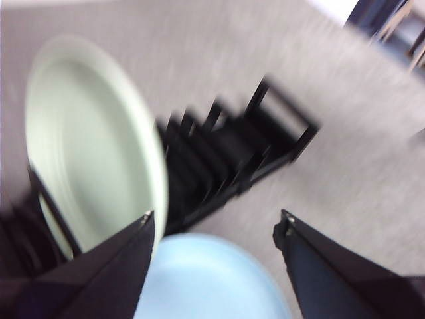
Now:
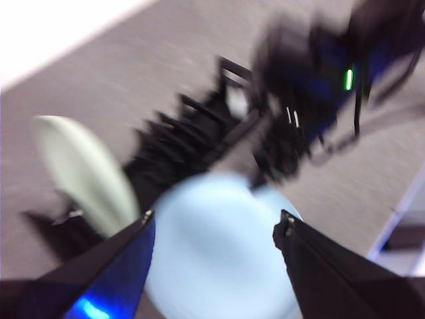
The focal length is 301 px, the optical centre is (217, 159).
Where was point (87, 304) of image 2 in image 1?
on the gripper
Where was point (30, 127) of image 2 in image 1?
[3, 82]
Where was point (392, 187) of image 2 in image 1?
hidden
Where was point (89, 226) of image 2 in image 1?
[53, 240]
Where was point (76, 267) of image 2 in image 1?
on the gripper
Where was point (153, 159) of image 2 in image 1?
hidden
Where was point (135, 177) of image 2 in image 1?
hidden
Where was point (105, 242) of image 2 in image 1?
on the gripper
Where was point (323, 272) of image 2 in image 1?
on the gripper
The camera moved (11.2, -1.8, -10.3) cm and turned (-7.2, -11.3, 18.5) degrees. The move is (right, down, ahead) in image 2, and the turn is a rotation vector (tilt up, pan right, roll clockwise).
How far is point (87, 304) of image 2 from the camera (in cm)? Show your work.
In image 1: it moves with the camera, so can't triangulate
Depth ≈ 7.7 cm
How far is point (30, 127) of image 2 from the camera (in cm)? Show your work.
In image 1: (3, 82)
Lens distortion: small
Without the rotation = (3, 82) rotated by (7.2, 11.3, -18.5) degrees = (60, 110)
Shift in x = 60 − 30 = 30 px
Pixels from centre = 60 − 217 = -157 px
Depth = (focal length × move right − pixels from centre × move ahead) ÷ shift = (301 × 11.2 − (-157) × (-10.3)) ÷ 30 = (3371.2 − 1617.1) ÷ 30 = 1754.1 ÷ 30 = 58.5 cm
